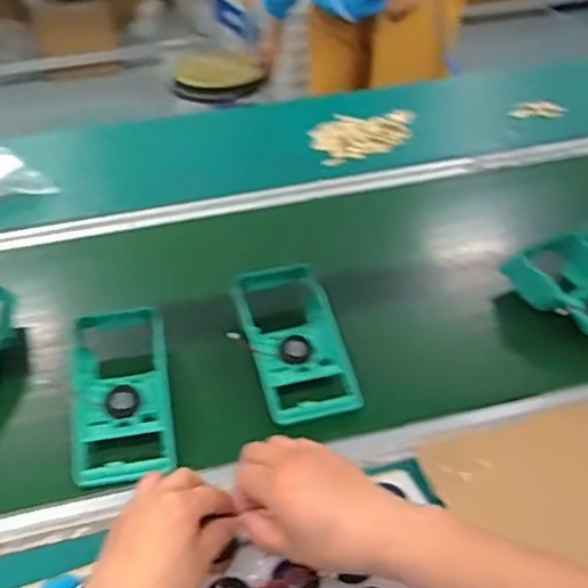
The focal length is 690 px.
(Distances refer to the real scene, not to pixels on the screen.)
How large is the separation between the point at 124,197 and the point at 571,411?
0.847m

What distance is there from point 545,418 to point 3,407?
54.0 centimetres

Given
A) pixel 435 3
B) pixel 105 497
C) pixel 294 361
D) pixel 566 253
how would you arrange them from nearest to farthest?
1. pixel 105 497
2. pixel 294 361
3. pixel 566 253
4. pixel 435 3

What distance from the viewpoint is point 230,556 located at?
482 millimetres

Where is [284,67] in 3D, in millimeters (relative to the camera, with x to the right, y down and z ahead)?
(-37, -805, 2549)

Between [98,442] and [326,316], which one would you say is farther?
[326,316]

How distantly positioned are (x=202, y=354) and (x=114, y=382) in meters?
0.087

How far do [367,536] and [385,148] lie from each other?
0.776 metres

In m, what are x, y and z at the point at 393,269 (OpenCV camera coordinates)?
(0.184, -0.044, 1.300)

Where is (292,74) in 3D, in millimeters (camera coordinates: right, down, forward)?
(-8, -787, 2569)

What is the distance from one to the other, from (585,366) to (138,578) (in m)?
0.503

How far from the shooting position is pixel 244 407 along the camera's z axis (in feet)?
2.077

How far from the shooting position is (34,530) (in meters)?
0.529

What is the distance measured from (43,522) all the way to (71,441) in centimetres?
7.8

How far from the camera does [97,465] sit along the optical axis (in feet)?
1.908

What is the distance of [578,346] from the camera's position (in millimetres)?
700

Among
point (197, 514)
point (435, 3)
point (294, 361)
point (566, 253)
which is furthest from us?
point (435, 3)

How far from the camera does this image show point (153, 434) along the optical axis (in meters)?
0.594

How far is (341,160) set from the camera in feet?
3.382

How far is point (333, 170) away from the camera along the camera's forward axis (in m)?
1.005

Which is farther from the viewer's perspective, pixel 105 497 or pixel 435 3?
pixel 435 3

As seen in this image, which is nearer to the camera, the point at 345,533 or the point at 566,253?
the point at 345,533

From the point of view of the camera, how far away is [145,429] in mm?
595
